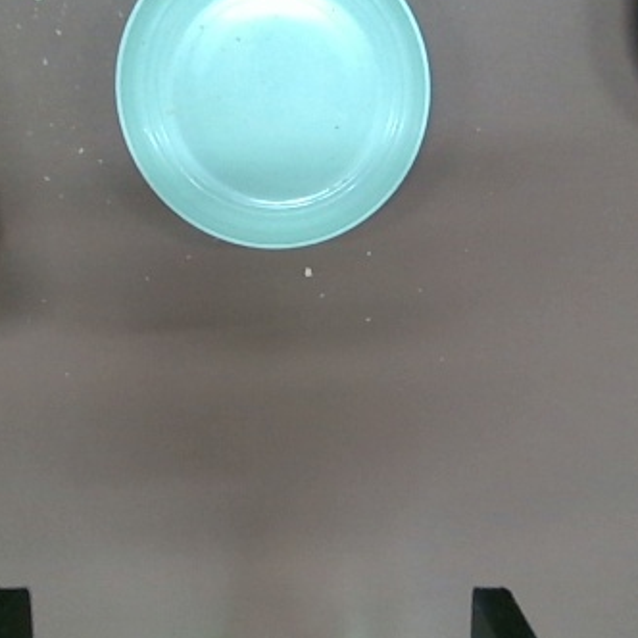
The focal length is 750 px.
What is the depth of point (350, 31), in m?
0.471
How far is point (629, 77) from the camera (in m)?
0.492
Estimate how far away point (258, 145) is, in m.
0.501
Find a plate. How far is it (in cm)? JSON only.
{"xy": [271, 62], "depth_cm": 48.1}
